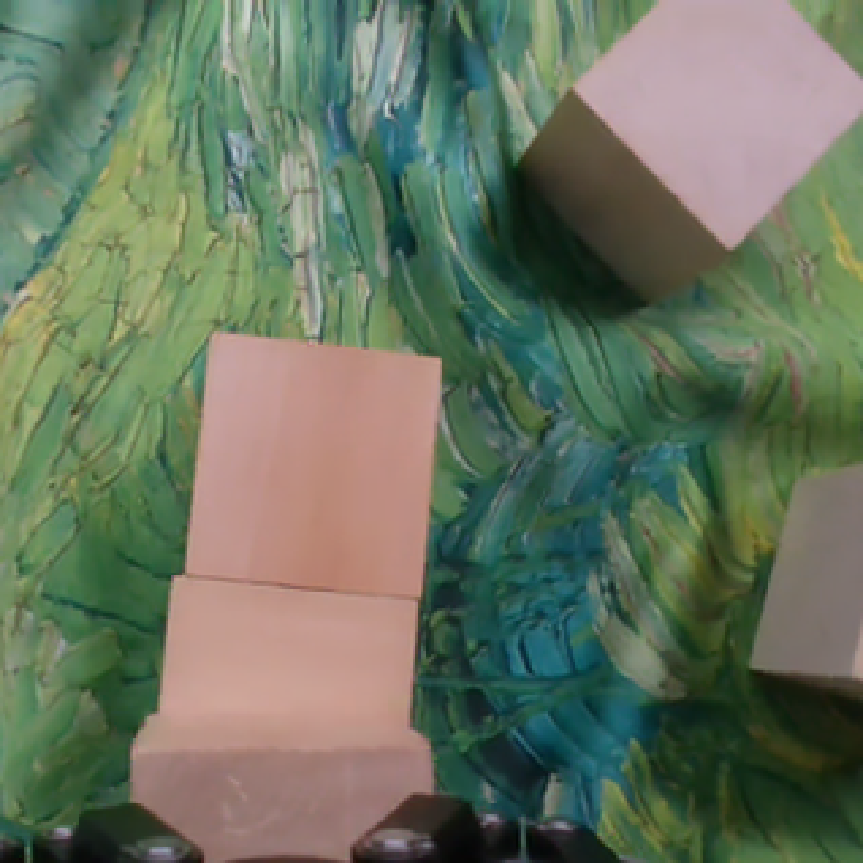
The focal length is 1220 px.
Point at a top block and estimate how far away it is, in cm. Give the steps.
Location: (318, 411)
Edge pixels: (303, 588), (328, 345)
Apparent size = sqrt((328 - 303)**2 + (588 - 345)**2) = 244 px
Actual size ~ 6.0 cm
Distance from the camera = focal length * actual size / apparent size = 1220 * 6.0 / 244 = 30.0 cm
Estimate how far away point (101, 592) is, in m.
0.345
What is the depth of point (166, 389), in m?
0.353
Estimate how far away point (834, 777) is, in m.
0.358
